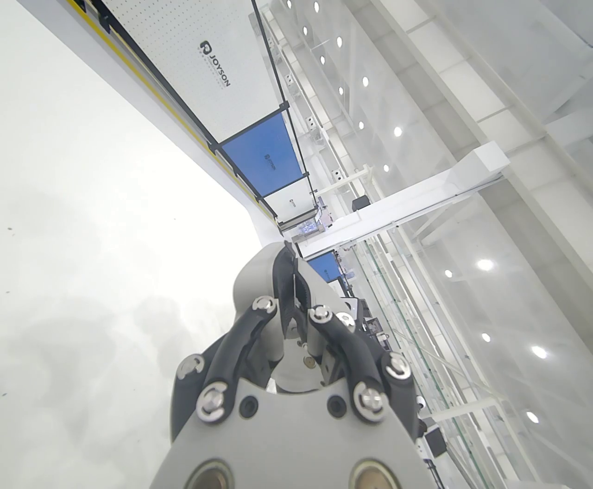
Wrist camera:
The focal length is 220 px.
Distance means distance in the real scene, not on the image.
- how far is it the point at [454, 420] to the point at [104, 421]
No need to be exact. Write numbers in words.
- seven hundred centimetres
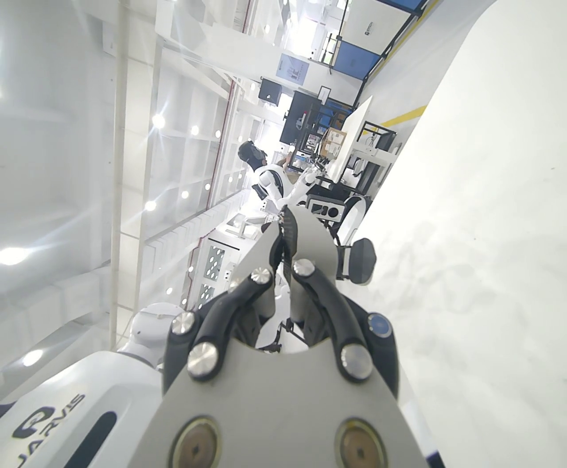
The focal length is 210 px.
- how far is it the point at [517, 112] to the point at [67, 397]
No need to be exact. Write numbers in words.
- seventy-two centimetres
